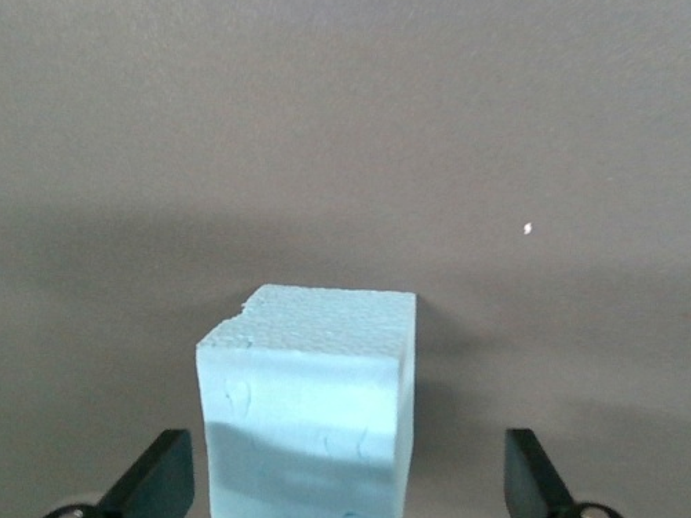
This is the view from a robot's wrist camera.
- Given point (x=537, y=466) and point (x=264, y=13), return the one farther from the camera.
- point (x=264, y=13)
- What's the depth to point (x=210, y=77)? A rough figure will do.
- approximately 19 cm
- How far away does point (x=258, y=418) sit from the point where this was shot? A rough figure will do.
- approximately 15 cm
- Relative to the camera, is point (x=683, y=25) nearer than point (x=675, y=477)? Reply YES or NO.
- YES
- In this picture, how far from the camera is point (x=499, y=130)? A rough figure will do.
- approximately 18 cm
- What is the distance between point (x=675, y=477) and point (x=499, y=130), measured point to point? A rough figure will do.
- approximately 15 cm
